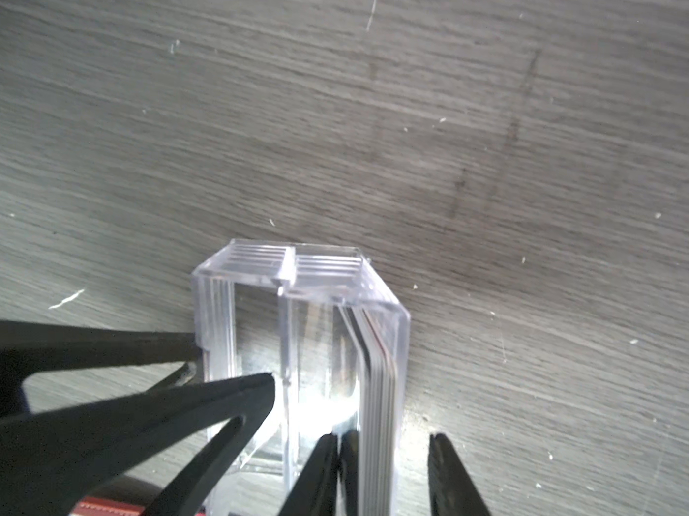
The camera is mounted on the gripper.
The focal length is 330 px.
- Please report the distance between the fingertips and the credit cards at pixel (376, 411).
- 0.012 m
